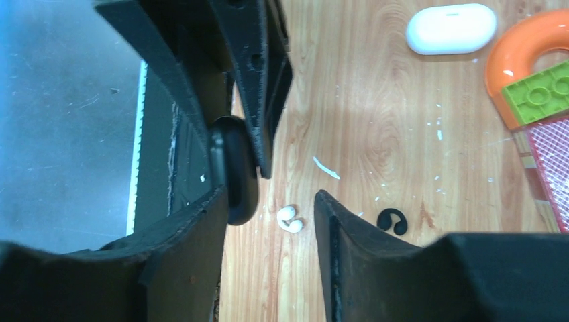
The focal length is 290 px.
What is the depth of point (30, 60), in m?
0.45
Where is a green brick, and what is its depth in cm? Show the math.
Position in the image: (536, 96)
Opposite edges: (534, 73), (550, 115)
Size in the image = √((550 − 534)² + (115 − 73)²) = 45 px
Actual size ≈ 3.3 cm
Depth = focal length × actual size ÷ size in the image = 290 × 3.3 ÷ 45 = 21.3 cm
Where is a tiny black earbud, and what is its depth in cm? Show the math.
Position in the image: (384, 218)
Opposite edges: (378, 216), (407, 225)
Size in the image = √((407 − 378)² + (225 − 216)²) = 30 px
Actual size ≈ 2.6 cm
Depth = focal length × actual size ÷ size in the image = 290 × 2.6 ÷ 30 = 25.1 cm
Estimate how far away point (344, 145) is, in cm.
28.2
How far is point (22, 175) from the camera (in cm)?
44.2
